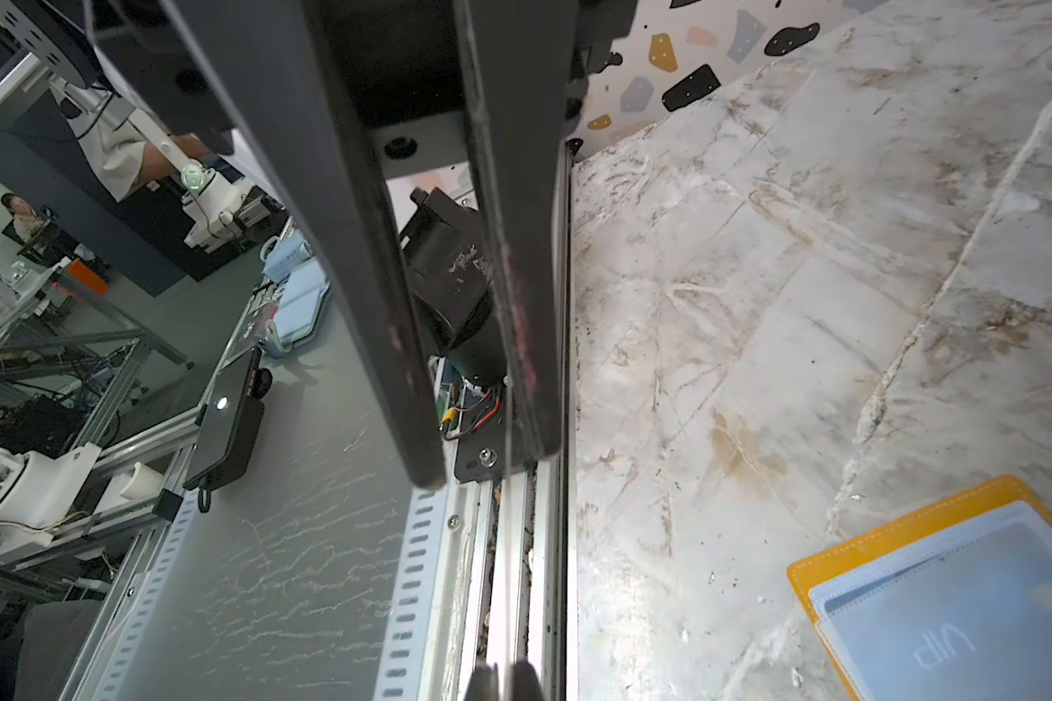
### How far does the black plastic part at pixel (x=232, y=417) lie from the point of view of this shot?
The black plastic part at pixel (x=232, y=417) sits about 629 millimetres away.

